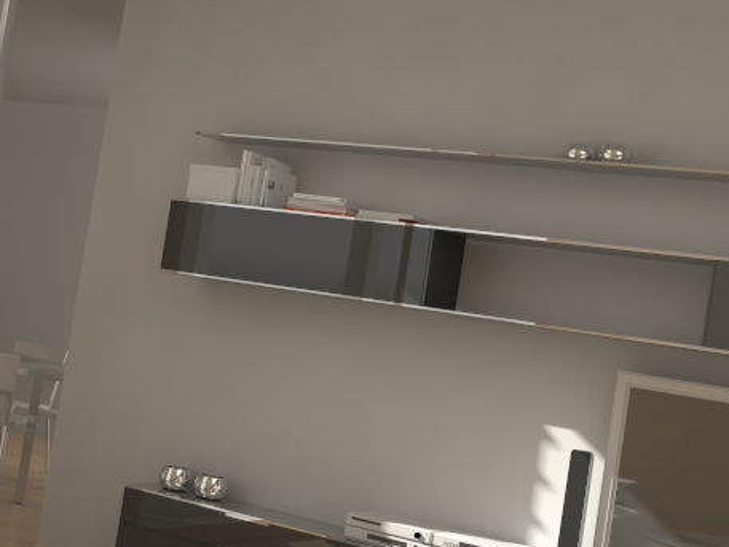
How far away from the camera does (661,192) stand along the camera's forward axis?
17.2 feet

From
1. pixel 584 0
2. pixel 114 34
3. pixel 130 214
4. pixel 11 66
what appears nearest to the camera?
pixel 584 0

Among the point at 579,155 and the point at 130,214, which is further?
the point at 130,214

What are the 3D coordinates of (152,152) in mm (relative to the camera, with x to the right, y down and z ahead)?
(-949, -544, 6272)

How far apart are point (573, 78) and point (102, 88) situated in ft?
18.0

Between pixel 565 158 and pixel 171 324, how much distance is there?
1889 millimetres

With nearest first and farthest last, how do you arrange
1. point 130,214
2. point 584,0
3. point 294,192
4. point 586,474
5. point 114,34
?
1. point 586,474
2. point 584,0
3. point 294,192
4. point 130,214
5. point 114,34

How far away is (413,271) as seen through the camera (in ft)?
17.4

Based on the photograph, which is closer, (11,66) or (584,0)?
(584,0)

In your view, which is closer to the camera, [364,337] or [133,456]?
[364,337]

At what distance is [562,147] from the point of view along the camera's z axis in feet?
17.8

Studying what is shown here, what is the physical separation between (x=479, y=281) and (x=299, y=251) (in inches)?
27.5

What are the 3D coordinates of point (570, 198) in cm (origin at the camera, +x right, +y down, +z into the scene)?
(76, -28, 538)

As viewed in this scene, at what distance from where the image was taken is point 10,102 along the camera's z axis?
460 inches

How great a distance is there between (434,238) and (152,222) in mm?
1522

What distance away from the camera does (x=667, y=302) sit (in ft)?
17.0

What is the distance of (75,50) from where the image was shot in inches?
343

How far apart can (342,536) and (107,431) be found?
1.37 m

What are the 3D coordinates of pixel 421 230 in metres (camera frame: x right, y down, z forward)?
(0.21, -0.16, 5.31)

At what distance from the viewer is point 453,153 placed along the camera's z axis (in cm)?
540

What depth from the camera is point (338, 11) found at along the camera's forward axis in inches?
233

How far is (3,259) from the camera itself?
37.8 feet

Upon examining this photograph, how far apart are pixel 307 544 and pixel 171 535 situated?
2.03 ft
